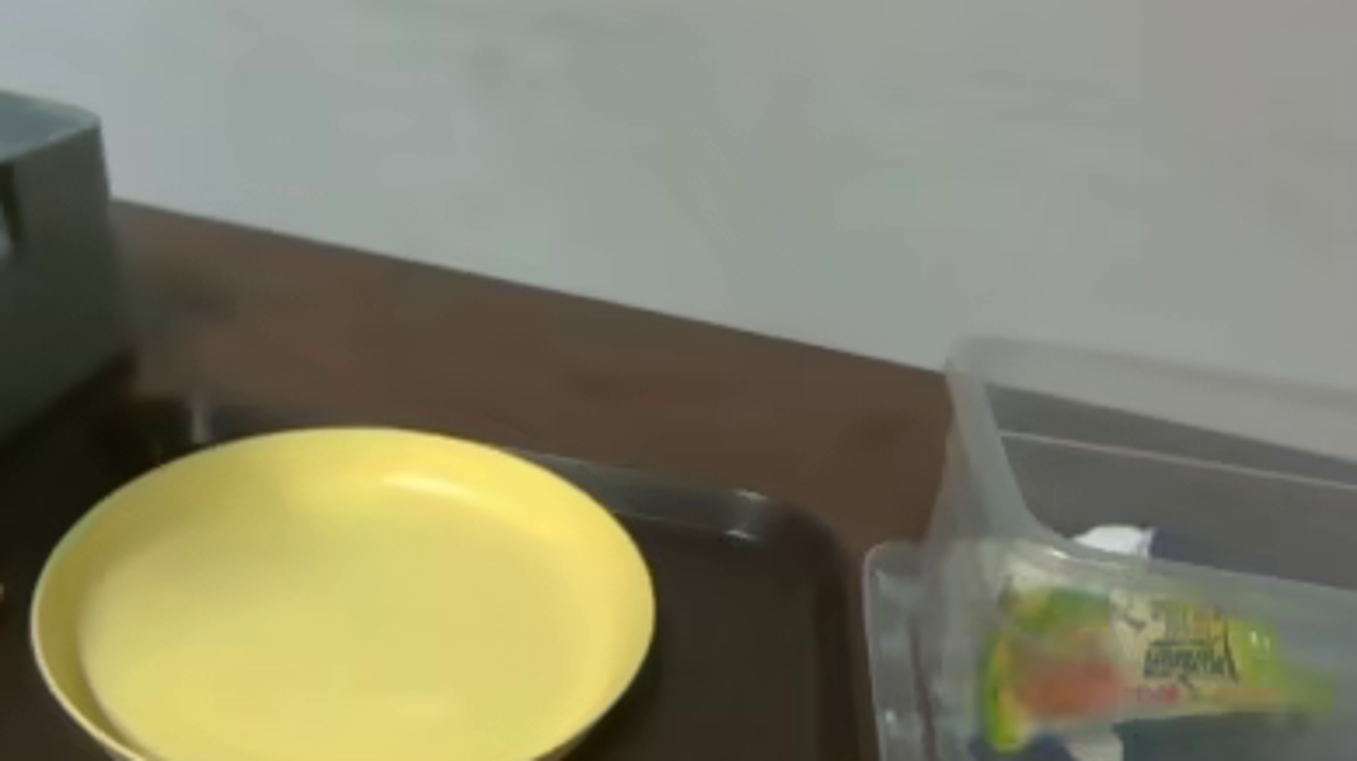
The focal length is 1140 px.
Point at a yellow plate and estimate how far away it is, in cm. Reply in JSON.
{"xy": [350, 602], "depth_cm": 37.2}
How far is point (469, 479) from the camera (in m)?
0.42
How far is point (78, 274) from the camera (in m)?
0.47
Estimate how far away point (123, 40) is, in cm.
61.4
